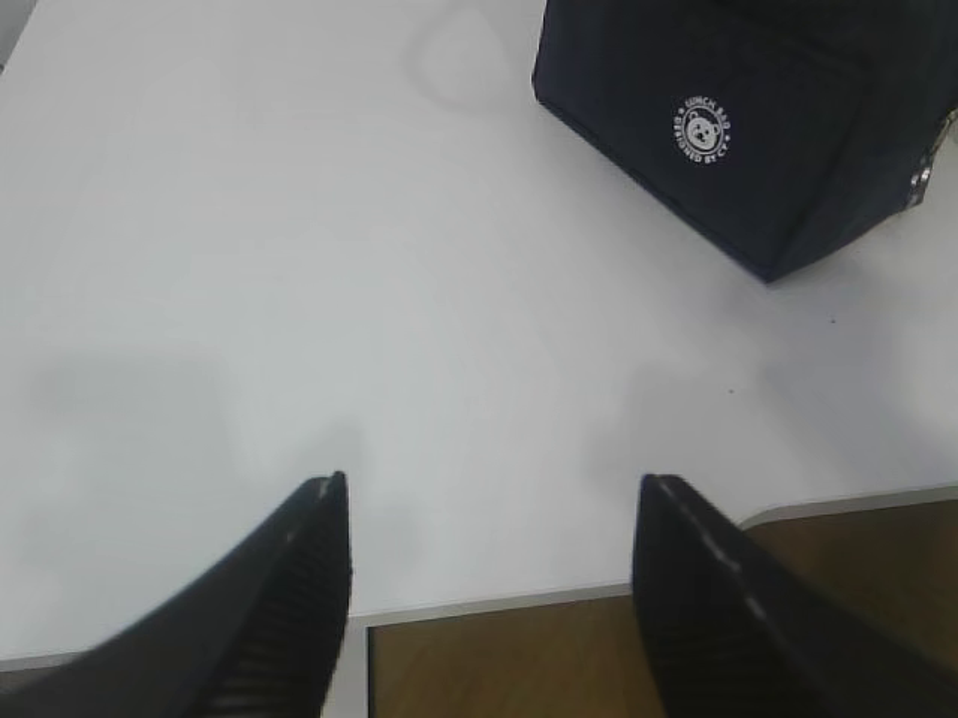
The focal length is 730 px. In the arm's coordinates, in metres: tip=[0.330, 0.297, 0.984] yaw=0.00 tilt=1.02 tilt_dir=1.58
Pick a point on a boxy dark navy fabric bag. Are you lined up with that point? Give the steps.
Boxy dark navy fabric bag: pixel (783, 120)
Spot straight below the gripper: below the picture
Gap right in the picture ≈ 0.126 m
Gap up in the picture ≈ 0.219 m
Picture right, in the arm's axes = (cos(yaw), sin(yaw)) = (cos(0.00), sin(0.00)) = (1.000, 0.000)
Picture up, in the arm's axes = (-sin(yaw), cos(yaw)) = (0.000, 1.000)
Move = gap right · picture right + gap up · picture up = 0.126 · (1.000, 0.000) + 0.219 · (0.000, 1.000) = (0.126, 0.219) m
Target = tip + move = (0.330, 0.297) + (0.126, 0.219) = (0.456, 0.516) m
Length of the move = √(0.126² + 0.219²) = 0.253 m
Lined up (within 0.02 m)? 0.253 ≥ 0.02, so no
